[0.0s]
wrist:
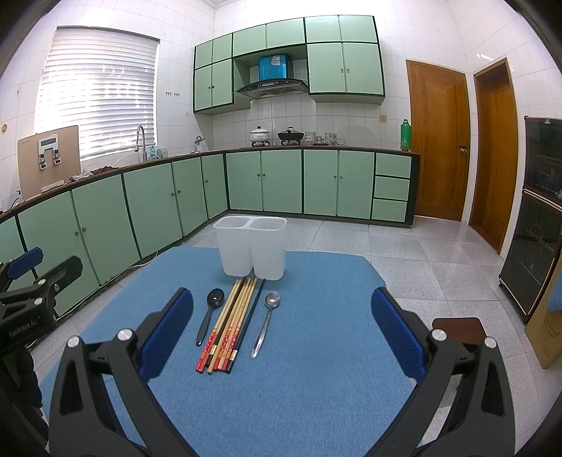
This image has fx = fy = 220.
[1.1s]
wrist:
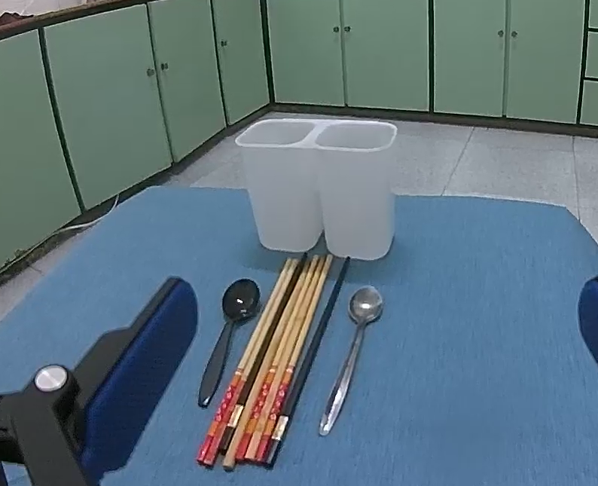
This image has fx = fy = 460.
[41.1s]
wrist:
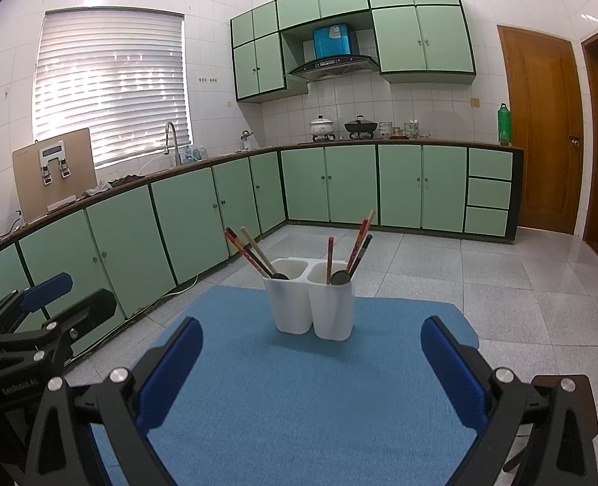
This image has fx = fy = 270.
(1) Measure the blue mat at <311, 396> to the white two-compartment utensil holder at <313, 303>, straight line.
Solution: about 0.15 m
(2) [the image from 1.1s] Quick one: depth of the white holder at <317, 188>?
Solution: about 0.44 m
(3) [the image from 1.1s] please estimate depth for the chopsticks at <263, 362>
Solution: about 0.36 m
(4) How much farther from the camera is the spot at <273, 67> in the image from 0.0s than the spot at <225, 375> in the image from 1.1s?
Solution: 1.67 m
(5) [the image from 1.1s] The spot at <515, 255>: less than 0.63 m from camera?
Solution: yes
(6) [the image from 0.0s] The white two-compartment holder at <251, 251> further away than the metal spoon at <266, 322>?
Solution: yes
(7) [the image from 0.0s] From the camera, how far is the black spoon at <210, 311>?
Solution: about 0.36 m
